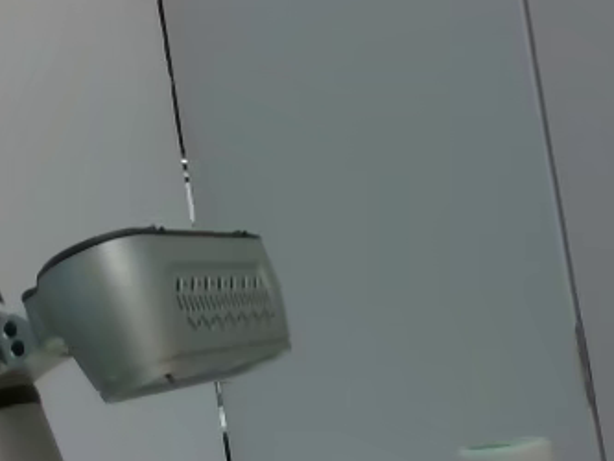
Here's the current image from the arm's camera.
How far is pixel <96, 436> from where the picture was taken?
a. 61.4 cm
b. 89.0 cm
b. 89.0 cm
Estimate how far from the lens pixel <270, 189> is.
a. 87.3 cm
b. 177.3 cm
a. 87.3 cm
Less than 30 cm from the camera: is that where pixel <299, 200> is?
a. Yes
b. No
b. No
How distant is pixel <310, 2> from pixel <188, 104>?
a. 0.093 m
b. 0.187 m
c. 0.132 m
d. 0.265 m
b. 0.187 m
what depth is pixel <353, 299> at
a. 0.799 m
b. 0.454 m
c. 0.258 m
a. 0.799 m
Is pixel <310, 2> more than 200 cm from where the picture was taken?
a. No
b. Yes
a. No
